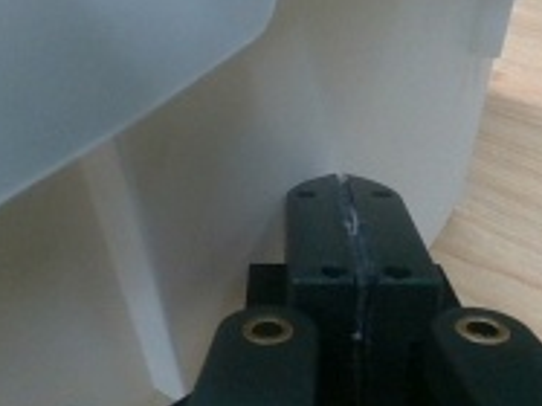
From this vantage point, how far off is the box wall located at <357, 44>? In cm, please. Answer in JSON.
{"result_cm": 9.6}
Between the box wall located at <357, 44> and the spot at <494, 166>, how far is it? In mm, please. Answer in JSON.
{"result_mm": 141}
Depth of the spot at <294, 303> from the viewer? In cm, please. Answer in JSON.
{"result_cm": 7.8}
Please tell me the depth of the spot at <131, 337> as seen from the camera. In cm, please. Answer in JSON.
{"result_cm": 8.5}
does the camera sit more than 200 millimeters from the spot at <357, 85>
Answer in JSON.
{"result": false}
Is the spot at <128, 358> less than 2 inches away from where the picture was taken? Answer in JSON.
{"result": false}
